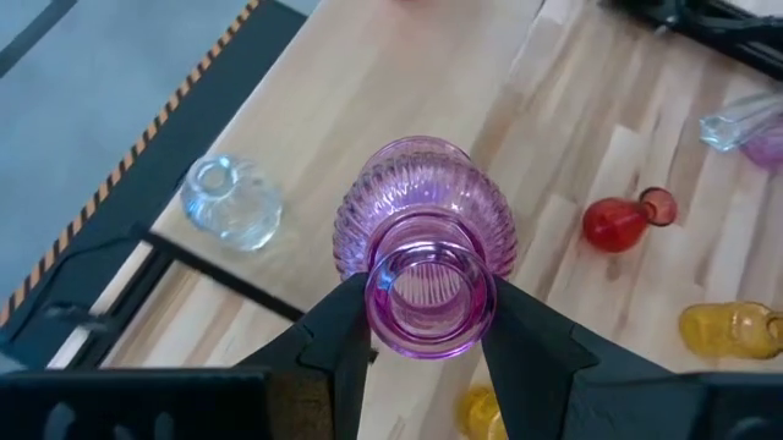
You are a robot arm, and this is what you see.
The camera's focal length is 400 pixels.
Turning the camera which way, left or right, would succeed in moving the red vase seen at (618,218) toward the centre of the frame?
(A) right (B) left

(A) right

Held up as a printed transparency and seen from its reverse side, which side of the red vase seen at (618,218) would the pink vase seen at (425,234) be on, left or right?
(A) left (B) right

(B) right

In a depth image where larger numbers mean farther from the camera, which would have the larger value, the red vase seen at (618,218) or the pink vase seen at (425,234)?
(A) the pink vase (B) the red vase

(B) the red vase

